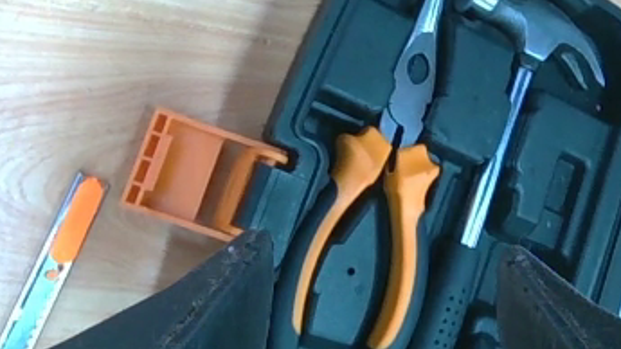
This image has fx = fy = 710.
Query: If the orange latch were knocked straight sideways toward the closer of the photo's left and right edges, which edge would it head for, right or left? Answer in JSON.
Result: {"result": "left"}
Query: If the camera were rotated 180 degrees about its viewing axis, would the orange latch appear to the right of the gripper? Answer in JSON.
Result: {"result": "yes"}
